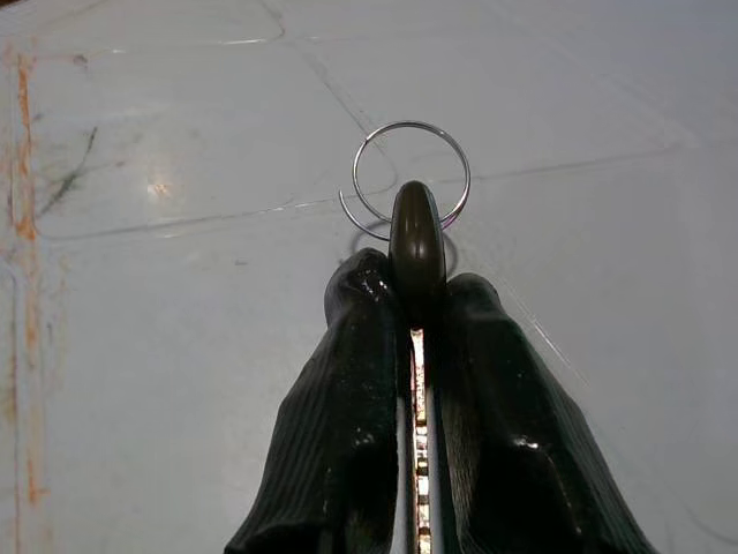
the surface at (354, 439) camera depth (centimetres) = 6
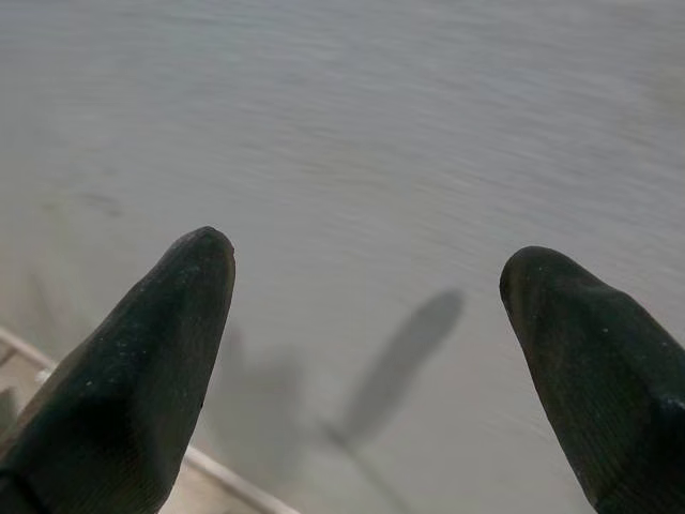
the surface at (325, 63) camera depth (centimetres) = 12
